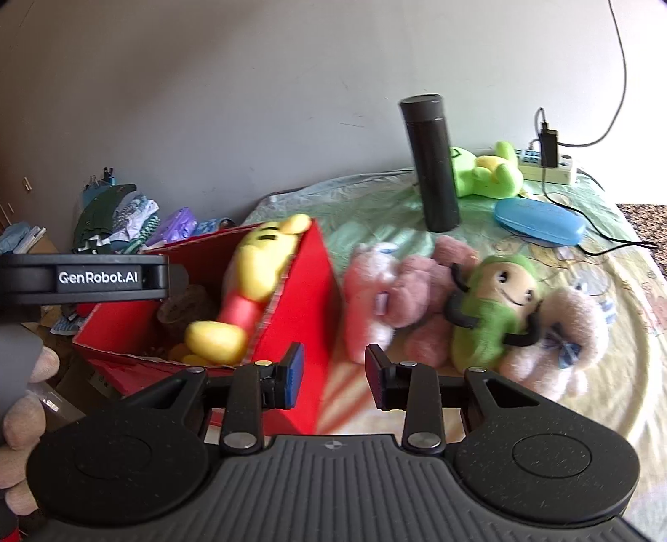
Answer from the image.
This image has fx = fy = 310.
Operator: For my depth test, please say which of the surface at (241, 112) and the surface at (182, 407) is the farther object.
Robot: surface at (241, 112)
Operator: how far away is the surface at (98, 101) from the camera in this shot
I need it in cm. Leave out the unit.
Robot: 67.5
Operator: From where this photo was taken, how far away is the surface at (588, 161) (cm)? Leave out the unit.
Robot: 51.2
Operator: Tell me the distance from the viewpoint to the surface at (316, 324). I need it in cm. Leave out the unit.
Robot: 30.4
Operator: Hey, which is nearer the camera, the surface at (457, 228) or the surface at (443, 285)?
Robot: surface at (443, 285)
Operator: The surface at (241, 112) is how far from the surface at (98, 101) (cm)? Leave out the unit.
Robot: 55.0
